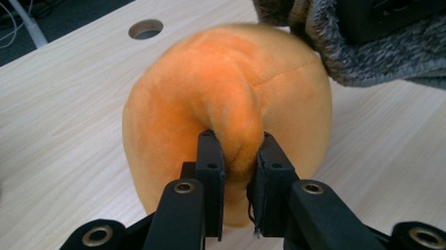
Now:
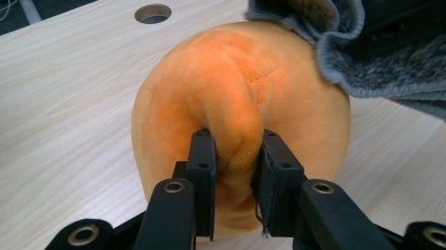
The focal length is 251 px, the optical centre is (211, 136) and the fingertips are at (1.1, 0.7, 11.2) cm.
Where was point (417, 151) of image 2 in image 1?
[410, 141]
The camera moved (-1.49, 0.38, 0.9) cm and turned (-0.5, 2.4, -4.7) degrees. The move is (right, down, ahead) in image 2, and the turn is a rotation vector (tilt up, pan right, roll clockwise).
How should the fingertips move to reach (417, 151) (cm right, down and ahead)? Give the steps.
Same point in image 1: (410, 141)
Lens distortion: small
Corrected for the turn = (410, 141) rotated by (0.5, -2.4, 4.7) degrees = (392, 154)
Disparity in x = 392 - 417 = -25 px
Pixels from centre = 392 - 211 = 181 px
Depth = (focal length · move right - pixels from centre · move ahead) / disparity = (251 · (-1.49) - 181 · 0.9) / (-25) = (-373.99 - 162.9) / (-25) = -536.89 / (-25) = 21.5 cm
Right of the camera ≈ 18.0 cm
Down from the camera ≈ 1.3 cm
Offset = (right, down, depth) - fingertips = (18.0, 1.3, 21.5) - (1.1, 0.7, 11.2) = (16.9, 0.6, 10.3) cm
If I closed now, would that point be between the fingertips? no
